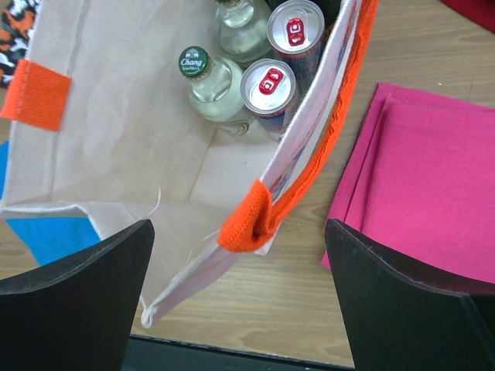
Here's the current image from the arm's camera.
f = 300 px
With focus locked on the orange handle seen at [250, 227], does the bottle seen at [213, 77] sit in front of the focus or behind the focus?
behind the focus
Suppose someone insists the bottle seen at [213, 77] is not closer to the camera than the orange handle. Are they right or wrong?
right
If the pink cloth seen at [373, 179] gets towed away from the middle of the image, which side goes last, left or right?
left
